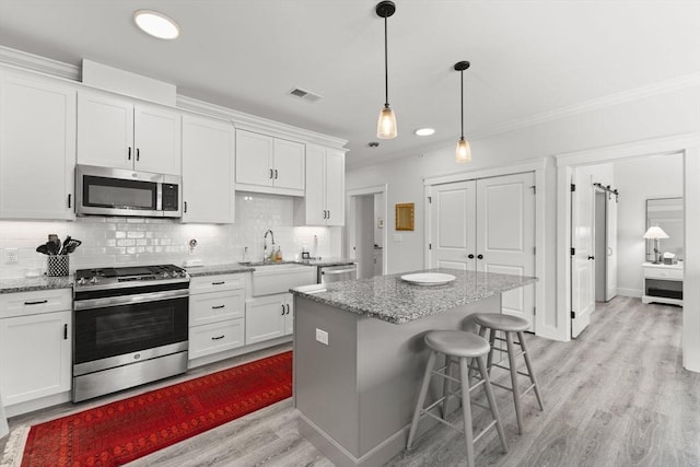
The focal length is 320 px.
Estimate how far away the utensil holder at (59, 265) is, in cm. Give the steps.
Edge pixels: (46, 265), (69, 265)
Real size ≈ 19.3 cm
Apparent size = 69 − 46 = 23 px
Depth = focal length × real size ÷ apparent size = 320 × 19.3 ÷ 23 = 268.5 cm
